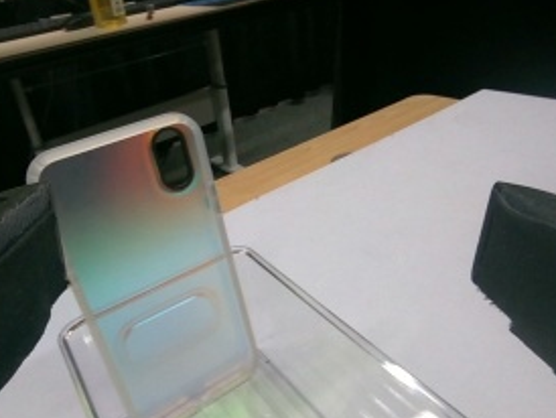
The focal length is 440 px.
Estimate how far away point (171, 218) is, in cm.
20.2
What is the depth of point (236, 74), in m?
2.273
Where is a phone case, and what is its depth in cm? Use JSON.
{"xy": [128, 179], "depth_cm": 18.7}
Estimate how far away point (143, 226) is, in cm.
19.6
